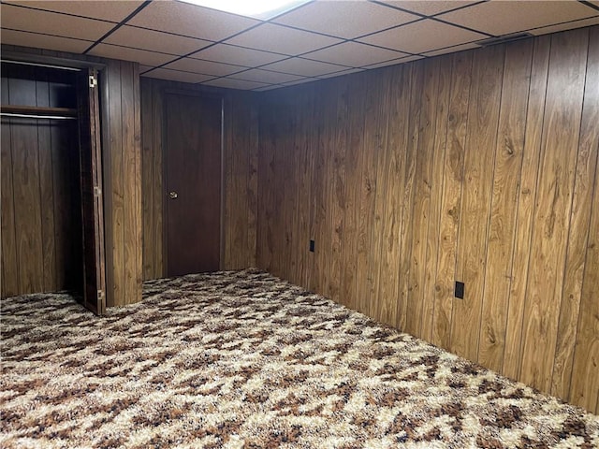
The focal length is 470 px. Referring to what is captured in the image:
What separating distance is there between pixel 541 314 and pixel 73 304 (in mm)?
3674

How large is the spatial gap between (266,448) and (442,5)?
2241mm

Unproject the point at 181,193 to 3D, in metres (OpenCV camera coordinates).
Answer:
(-1.30, -0.34, 5.17)

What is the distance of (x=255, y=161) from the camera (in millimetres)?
5625

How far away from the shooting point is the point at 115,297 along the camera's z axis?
408 cm

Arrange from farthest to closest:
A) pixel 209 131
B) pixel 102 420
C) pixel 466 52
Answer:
1. pixel 209 131
2. pixel 466 52
3. pixel 102 420

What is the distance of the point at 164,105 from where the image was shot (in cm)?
496

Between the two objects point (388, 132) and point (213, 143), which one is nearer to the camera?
point (388, 132)

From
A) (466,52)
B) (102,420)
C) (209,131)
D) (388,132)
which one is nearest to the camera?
(102,420)

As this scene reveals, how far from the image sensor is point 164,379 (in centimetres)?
284

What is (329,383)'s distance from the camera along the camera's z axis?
2861mm

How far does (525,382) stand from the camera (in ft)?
9.52

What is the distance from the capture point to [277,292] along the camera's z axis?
15.6 feet

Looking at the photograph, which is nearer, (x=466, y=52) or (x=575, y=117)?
(x=575, y=117)

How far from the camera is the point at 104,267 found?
12.8 feet

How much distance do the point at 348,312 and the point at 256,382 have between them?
153 centimetres

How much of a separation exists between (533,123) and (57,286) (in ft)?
13.9

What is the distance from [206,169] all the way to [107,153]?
152 centimetres

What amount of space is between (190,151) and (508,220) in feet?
11.3

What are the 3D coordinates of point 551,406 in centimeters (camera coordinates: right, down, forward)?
(142, 102, 265)

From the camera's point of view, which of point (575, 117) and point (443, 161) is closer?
point (575, 117)

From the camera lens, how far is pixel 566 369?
2.70 m

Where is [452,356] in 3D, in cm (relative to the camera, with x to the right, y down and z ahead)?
(107, 93, 330)
